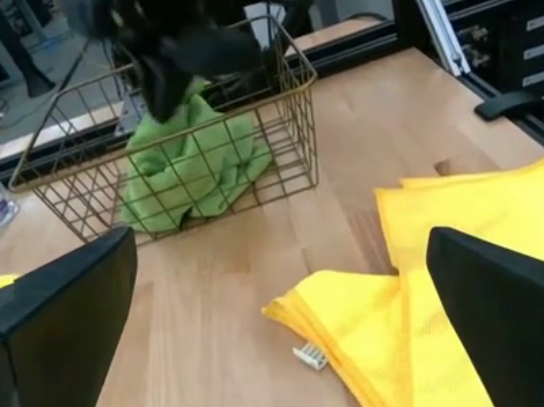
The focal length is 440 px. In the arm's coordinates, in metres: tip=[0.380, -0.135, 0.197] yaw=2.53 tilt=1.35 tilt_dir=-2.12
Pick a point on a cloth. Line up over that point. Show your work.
Cloth: pixel (190, 173)
Going straight down, the gripper lands: below the picture
Error right in the picture ~ -0.100 m
Error up in the picture ~ 0.270 m
Picture right, in the arm's axes = (cos(yaw), sin(yaw)) = (cos(2.53), sin(2.53)) = (-0.819, 0.574)
Picture up, in the arm's axes = (-sin(yaw), cos(yaw)) = (-0.574, -0.819)
Move = error right * picture right + error up * picture up = -0.100 * (-0.819, 0.574) + 0.270 * (-0.574, -0.819) = (-0.073, -0.279) m
Goal = tip + move = (0.380, -0.135) + (-0.073, -0.279) = (0.307, -0.414) m
Distance to move = sqrt((-0.073)**2 + (-0.279)**2) = 0.288 m
Lined up before moving (within 0.02 m)? 0.288 >= 0.02, so no
